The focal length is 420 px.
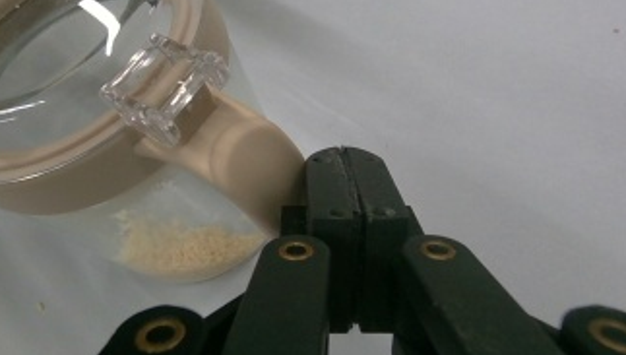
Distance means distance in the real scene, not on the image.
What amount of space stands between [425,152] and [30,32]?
0.464 feet

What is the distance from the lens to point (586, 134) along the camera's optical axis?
6.40 inches

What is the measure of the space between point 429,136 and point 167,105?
0.391 feet

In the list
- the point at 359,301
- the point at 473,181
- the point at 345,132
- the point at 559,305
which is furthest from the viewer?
the point at 345,132

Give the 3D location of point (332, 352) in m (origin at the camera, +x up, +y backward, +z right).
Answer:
(-0.059, -0.145, 0.007)

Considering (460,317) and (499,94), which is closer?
(460,317)

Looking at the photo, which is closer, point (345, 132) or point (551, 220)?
point (551, 220)

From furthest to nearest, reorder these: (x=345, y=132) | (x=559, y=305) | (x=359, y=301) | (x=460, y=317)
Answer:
1. (x=345, y=132)
2. (x=559, y=305)
3. (x=359, y=301)
4. (x=460, y=317)

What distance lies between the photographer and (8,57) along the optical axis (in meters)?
0.115

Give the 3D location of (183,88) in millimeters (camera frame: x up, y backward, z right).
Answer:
(19, -87, -27)

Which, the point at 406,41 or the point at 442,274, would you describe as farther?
the point at 406,41

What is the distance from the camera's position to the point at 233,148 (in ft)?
0.295

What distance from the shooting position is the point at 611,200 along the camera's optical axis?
0.150 meters

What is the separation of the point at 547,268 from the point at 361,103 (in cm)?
9.7

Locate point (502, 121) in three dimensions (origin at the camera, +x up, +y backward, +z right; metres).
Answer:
(0.023, -0.172, 0.078)

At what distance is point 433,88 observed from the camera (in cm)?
18.6

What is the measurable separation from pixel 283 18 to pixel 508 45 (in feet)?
0.370

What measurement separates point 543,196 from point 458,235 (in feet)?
0.113

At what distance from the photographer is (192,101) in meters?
0.087

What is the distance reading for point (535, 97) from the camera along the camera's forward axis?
174mm

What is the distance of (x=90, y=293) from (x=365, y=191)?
0.469ft

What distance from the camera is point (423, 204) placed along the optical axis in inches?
6.40

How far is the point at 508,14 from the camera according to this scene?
19.6 cm
